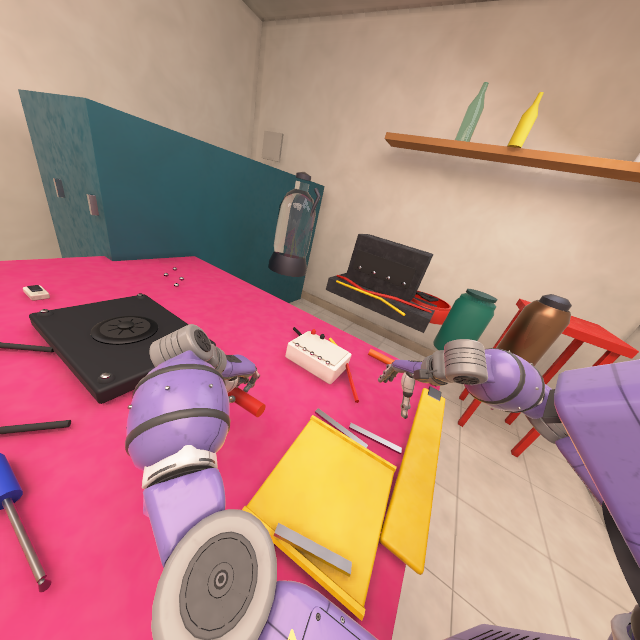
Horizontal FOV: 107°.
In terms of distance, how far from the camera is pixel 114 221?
1277 millimetres

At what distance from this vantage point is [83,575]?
360 mm

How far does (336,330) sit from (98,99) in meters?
2.730

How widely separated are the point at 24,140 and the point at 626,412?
3.161 meters

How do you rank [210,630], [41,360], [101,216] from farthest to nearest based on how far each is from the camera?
[101,216] → [41,360] → [210,630]

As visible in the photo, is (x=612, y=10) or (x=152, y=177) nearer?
(x=152, y=177)

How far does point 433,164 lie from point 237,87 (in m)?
2.441

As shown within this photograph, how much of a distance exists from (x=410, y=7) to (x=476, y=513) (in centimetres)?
380.6

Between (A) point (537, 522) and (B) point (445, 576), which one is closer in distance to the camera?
(B) point (445, 576)

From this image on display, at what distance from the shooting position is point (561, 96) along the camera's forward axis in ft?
5.662

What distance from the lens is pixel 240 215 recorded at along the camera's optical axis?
6.341ft

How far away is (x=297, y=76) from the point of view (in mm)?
2634

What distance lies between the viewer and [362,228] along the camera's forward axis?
8.977 feet

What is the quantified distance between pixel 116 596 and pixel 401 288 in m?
1.633

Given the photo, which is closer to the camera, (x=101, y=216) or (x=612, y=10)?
(x=101, y=216)

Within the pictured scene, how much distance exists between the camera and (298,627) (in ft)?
0.614

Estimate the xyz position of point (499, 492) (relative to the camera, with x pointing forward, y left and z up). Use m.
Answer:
(1.442, -1.105, -1.061)

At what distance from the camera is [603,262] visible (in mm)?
1848

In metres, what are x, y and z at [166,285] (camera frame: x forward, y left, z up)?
(1.243, 0.814, 0.183)

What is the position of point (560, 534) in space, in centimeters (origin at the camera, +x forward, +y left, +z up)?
(130.5, -134.0, -119.5)

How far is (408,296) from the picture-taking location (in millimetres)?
1581

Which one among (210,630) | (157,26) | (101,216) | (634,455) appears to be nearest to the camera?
(210,630)

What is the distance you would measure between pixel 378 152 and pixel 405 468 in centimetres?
282.5
